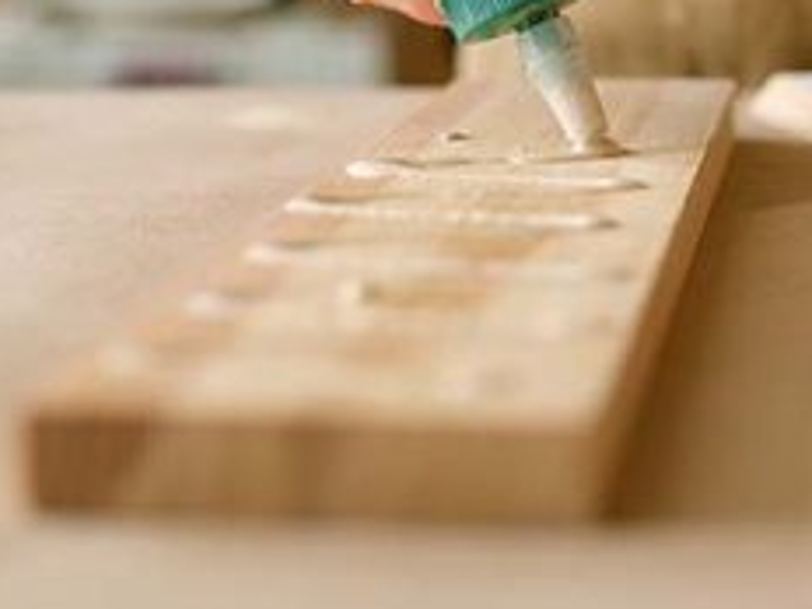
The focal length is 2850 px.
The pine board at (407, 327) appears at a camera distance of 0.593 m.
